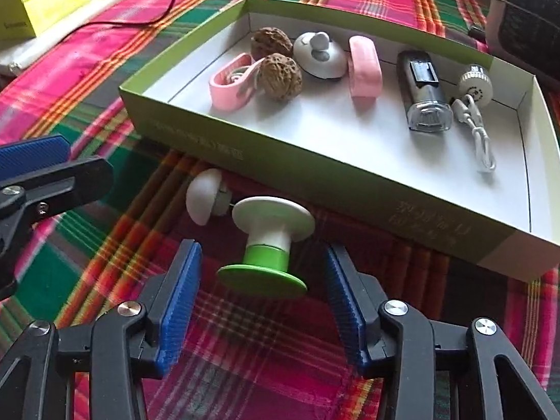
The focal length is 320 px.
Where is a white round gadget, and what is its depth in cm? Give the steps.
Pixel: (208, 198)
Opposite edges: (186, 207), (226, 186)
Span in pixels = √((226 − 186)² + (207 − 186)²) = 45 px
True span ≈ 2.0 cm
Distance from the camera = focal length × true span / span in pixels = 320 × 2.0 / 45 = 14.2 cm
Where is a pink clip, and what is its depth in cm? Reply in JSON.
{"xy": [364, 66], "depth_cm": 18.0}
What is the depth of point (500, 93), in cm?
18.0
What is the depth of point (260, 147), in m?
0.134
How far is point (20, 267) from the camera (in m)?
0.134
